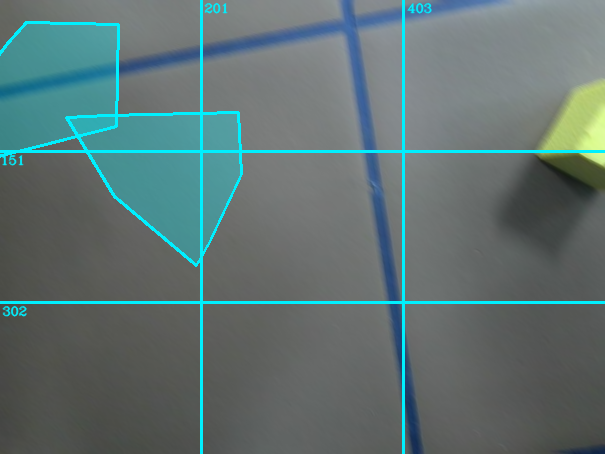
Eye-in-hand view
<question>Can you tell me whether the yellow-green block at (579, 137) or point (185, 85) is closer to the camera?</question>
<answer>The yellow-green block at (579, 137) is nearer.</answer>
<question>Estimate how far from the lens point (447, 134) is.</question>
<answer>Depth: 361 mm.</answer>
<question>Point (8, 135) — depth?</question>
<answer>It's 375 mm away.</answer>
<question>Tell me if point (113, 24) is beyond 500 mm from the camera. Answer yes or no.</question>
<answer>no</answer>
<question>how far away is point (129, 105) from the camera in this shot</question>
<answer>I'd estimate 369 mm.</answer>
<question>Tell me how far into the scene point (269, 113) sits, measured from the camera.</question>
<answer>The depth is 365 mm.</answer>
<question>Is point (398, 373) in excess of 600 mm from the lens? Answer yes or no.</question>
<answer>no</answer>
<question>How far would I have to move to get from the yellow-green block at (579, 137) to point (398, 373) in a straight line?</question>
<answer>232 mm or so.</answer>
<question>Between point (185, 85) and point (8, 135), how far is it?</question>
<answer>approx 160 mm</answer>
